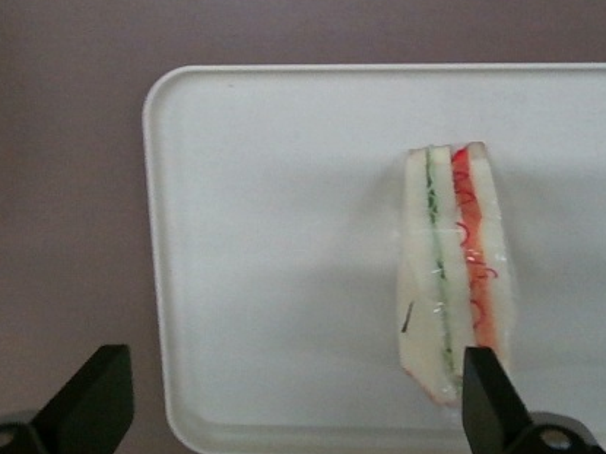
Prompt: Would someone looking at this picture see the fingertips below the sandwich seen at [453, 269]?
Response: yes

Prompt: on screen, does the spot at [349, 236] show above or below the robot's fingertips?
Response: above

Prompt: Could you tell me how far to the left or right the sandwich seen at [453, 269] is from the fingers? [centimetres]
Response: 6.9 to the right

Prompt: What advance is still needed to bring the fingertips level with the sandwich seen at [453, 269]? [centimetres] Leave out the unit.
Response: 12.8

